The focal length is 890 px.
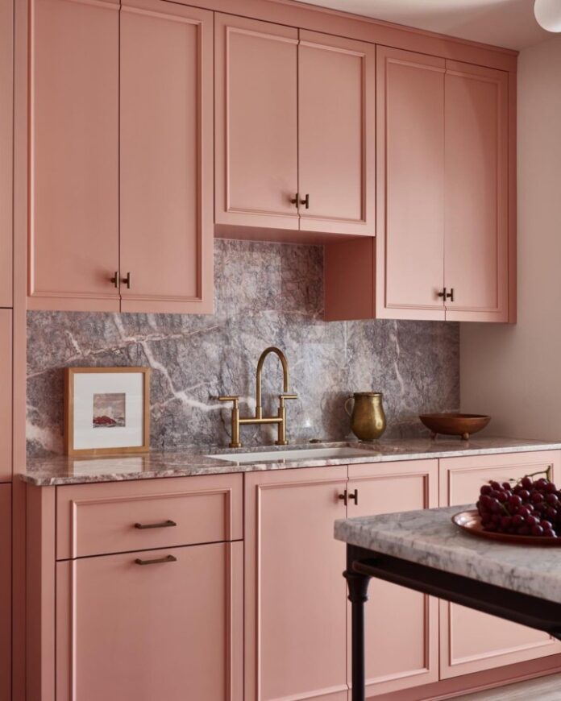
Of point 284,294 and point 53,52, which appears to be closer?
point 53,52

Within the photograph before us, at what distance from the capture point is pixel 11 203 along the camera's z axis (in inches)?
110

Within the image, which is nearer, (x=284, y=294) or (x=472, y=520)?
(x=472, y=520)

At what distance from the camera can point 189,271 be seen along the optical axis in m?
3.12

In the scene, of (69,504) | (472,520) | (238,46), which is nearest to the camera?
(472,520)

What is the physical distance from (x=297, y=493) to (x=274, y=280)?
1025 mm

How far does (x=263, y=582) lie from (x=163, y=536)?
40 cm

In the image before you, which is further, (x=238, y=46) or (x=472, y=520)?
(x=238, y=46)

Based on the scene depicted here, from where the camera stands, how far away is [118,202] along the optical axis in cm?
301

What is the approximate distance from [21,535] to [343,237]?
167cm

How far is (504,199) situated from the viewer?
12.6ft

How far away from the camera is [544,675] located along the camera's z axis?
359 cm

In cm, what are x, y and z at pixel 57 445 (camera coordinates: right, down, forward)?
(-80, 34, 320)

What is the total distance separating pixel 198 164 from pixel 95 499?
123 centimetres

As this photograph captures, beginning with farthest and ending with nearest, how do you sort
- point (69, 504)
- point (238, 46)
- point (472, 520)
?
point (238, 46), point (69, 504), point (472, 520)

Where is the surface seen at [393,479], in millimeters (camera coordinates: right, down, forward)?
(408, 463, 3213)

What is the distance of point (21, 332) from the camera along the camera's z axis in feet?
9.21

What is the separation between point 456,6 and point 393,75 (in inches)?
13.7

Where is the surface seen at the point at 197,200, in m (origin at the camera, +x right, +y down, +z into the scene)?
(-0.29, -0.53, 3.14)

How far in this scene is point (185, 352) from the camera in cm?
347

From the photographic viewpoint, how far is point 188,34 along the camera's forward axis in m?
3.13

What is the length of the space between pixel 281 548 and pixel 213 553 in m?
0.26

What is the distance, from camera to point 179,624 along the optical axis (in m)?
2.77
